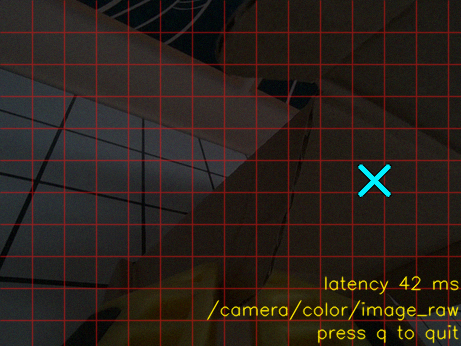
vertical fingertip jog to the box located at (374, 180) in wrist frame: up 7 mm
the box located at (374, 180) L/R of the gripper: right
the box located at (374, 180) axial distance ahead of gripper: 56 mm
